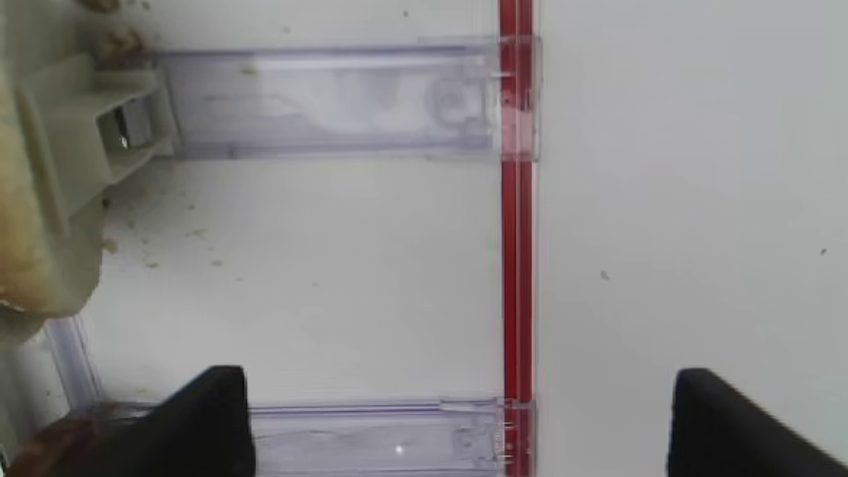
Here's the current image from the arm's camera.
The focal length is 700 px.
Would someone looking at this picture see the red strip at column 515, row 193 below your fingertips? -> no
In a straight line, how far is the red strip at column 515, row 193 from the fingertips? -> approx 4.8 in
